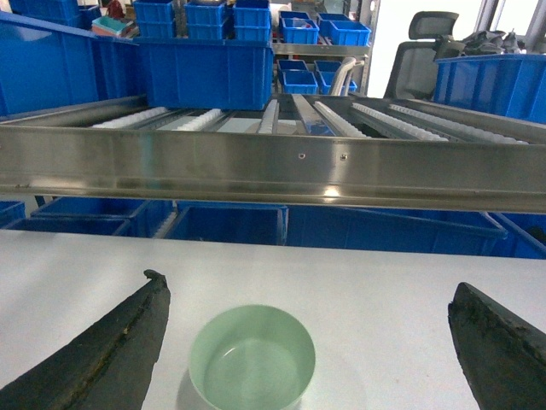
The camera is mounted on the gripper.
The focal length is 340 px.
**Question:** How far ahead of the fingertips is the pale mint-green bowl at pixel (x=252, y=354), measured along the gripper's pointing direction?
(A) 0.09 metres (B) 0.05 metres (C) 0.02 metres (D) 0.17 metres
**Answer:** D

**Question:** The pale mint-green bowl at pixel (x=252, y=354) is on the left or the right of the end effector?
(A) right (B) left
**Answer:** B

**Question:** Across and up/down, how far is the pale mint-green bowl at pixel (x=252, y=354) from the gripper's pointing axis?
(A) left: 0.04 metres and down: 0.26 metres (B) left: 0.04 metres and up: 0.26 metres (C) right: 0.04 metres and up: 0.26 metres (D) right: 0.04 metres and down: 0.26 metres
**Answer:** A

